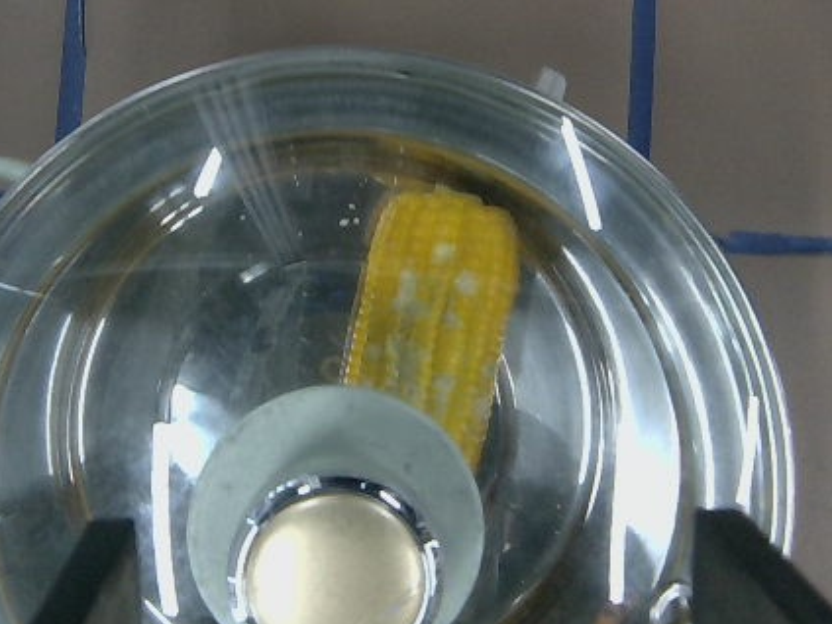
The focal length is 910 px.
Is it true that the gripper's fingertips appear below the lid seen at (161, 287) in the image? Yes.
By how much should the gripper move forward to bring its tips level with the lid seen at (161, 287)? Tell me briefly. Looks like 16.3 cm.
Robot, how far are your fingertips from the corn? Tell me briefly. My estimate: 13.3 cm.
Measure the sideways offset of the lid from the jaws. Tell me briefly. For the lid: 7.6 cm left.
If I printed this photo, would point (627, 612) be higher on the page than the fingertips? No.
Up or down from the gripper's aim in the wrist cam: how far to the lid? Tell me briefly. Target offset 1.4 cm up.
